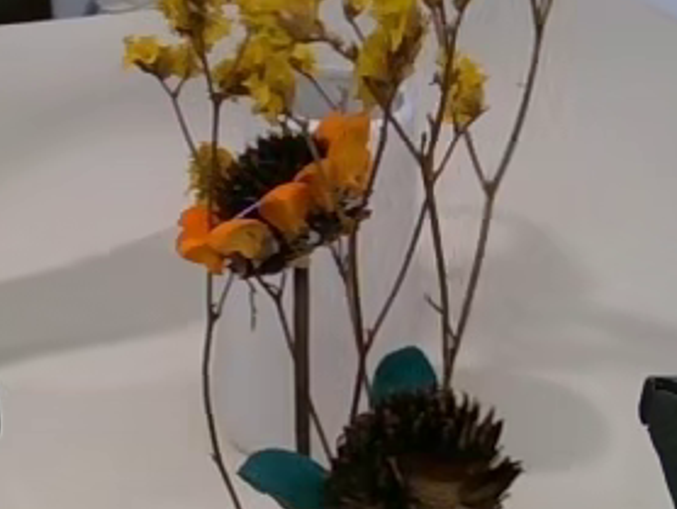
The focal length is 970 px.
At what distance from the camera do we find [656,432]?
0.334 ft

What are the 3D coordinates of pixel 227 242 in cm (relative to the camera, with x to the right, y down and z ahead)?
(-1.7, -0.2, 14.7)

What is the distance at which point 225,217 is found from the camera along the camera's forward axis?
0.506 feet

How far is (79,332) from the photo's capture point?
1.343ft

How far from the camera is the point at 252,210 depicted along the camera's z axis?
0.490 ft

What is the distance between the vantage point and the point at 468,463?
0.13 metres

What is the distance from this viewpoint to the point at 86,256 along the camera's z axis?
45.7 cm

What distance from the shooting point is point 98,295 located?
43.2 centimetres

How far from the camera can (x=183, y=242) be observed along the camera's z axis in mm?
154

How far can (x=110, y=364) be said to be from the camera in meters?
0.39
